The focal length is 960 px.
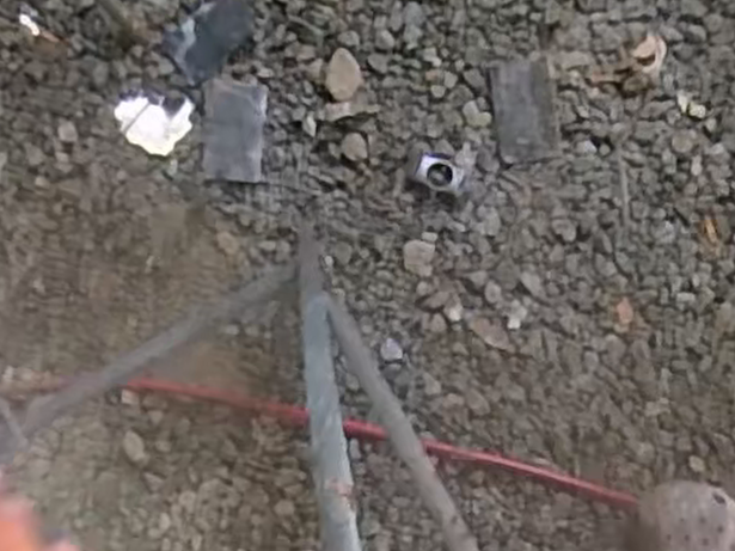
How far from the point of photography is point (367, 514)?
111.6cm

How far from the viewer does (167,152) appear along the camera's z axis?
3.828 feet

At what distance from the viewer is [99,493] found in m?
1.188

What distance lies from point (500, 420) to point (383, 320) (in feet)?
0.576

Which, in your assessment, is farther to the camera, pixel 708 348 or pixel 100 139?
pixel 100 139

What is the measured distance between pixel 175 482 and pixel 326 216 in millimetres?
367

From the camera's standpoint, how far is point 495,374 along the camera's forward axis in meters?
1.092

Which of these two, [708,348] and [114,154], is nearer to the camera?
[708,348]

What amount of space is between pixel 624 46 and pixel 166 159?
55.4 cm

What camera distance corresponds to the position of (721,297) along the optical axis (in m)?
1.044

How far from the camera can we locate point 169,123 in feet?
3.820

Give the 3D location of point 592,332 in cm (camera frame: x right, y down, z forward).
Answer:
(25.3, 6.4, 107.0)

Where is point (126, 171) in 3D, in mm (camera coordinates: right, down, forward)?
(-290, -126, 1175)

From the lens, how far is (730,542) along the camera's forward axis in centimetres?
100.2

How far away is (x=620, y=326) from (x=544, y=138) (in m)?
0.231

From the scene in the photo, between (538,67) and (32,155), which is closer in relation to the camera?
(538,67)

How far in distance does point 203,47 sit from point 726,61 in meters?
0.603

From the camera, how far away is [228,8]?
1147 millimetres

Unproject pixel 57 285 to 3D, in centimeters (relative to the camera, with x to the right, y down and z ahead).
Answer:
(-37.7, 1.1, 119.7)

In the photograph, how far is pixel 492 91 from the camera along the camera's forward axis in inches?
42.98

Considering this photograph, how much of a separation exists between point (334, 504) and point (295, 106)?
0.636 meters
